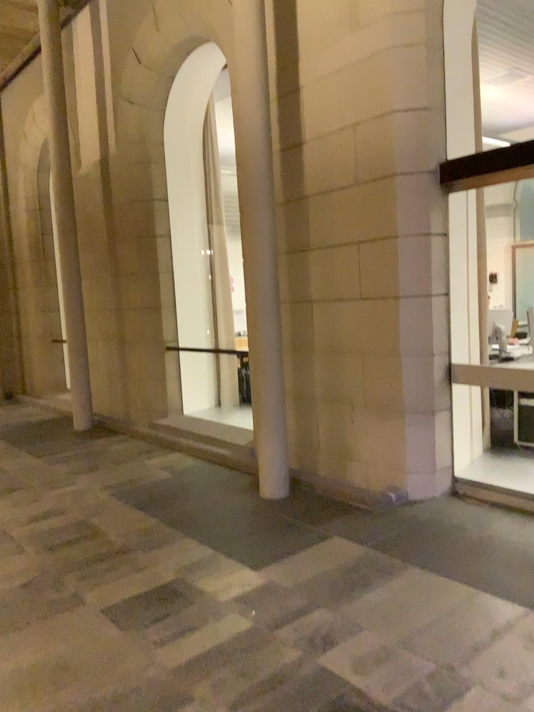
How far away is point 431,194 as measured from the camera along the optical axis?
3855 millimetres

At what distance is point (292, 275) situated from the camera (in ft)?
15.3

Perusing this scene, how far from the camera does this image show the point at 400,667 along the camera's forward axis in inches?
87.4

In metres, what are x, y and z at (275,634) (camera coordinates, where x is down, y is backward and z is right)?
(1.20, -2.48, 0.04)

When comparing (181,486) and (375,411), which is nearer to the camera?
(375,411)

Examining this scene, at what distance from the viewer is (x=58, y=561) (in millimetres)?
3320

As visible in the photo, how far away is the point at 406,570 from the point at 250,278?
2.12 m

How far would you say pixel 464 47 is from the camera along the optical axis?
422 cm

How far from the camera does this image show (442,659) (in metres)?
2.25

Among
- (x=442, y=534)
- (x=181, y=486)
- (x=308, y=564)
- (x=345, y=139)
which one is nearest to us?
(x=308, y=564)

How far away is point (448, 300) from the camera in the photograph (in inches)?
158

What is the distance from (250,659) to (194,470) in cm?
264

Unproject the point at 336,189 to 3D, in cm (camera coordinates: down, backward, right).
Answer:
(-113, -419, 50)

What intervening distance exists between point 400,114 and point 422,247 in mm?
856

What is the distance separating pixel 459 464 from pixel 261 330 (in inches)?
65.6

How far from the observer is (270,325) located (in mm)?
4102

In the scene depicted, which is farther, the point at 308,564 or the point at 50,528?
the point at 50,528

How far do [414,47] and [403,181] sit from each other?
820 mm

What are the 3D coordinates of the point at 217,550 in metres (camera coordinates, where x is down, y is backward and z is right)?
(1.14, -3.34, -0.28)

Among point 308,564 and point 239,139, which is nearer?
point 308,564

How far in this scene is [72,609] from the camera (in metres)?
2.79

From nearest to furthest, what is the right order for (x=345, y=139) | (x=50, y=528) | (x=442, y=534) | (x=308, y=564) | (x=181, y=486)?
1. (x=308, y=564)
2. (x=442, y=534)
3. (x=50, y=528)
4. (x=345, y=139)
5. (x=181, y=486)

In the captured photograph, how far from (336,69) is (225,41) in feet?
2.59
